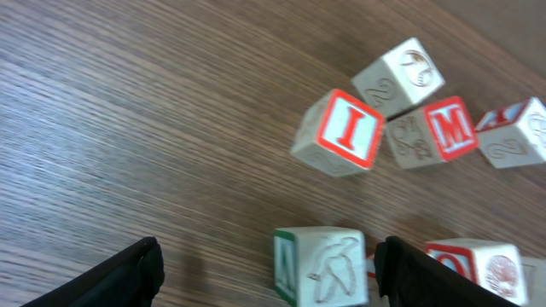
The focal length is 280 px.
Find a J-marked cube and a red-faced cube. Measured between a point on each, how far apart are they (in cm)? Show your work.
J-marked cube: at (339, 131), depth ≈ 12.3 cm
Red-faced cube: at (431, 133), depth ≈ 13.8 cm
Offset in the image plane ≈ 5.0 cm
Depth offset = 13.8 − 12.3 = 1.5 cm
Straight-line distance = √(offset in the image plane² + depth offset²) = √(5.0² + 1.5²) = 5.2 cm
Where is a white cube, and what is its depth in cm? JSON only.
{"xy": [486, 260], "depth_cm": 13.4}
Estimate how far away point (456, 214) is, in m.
0.172
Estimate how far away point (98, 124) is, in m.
0.123
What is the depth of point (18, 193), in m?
0.110
